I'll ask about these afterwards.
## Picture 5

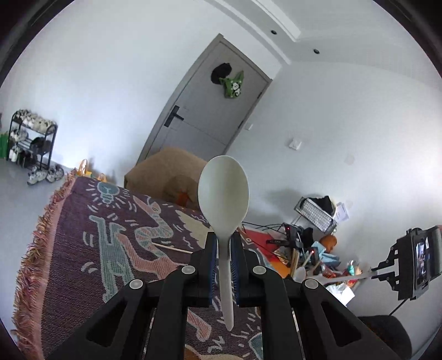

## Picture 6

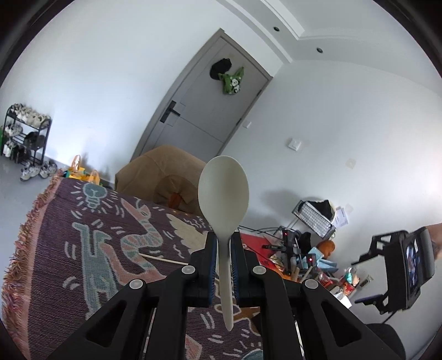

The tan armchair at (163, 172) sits 28.4 inches from the camera.
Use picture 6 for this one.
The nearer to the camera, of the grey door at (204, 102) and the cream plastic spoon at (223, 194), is the cream plastic spoon.
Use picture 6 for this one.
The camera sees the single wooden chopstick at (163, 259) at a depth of 13.9 inches.
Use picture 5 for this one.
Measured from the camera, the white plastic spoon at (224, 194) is 4.6 inches away.
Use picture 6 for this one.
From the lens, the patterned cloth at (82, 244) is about 9.3 inches away.
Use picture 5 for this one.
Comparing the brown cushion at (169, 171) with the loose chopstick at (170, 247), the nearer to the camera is the loose chopstick.
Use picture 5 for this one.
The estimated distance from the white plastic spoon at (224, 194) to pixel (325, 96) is 60.4 inches.
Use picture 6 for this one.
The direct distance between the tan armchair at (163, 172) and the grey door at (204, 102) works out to 44.5 inches.
